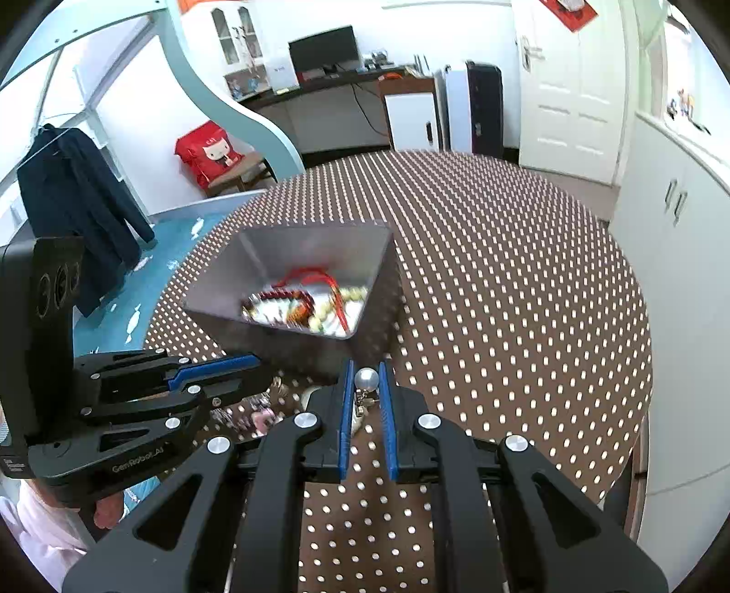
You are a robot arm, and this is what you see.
Prompt: Estimate how far from the lens point (344, 176) is. Report lengths in millimetres. Leave out the unit.
Response: 418

Prompt: whether point (539, 392) is farther from the viewer than point (231, 420)
Answer yes or no.
Response: No

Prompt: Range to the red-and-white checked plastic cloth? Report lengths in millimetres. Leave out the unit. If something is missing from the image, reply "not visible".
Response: not visible

Prompt: Give a pixel on a silvery bead, and its distance along the optical axis in millimetres. If something is missing from the image, reply "not visible".
Response: (366, 379), 118 millimeters

